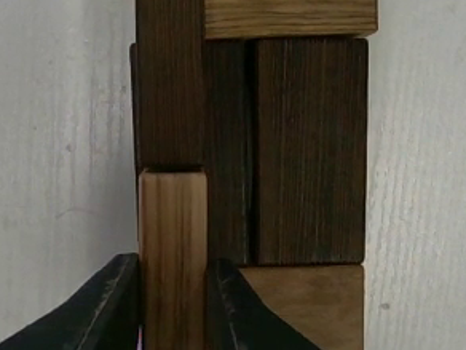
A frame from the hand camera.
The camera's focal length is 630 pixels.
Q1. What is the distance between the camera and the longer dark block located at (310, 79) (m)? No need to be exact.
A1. About 0.16 meters.

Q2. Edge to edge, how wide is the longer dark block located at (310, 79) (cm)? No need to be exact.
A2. The longer dark block located at (310, 79): about 3 centimeters.

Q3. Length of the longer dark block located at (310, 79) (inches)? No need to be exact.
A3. Roughly 2 inches.

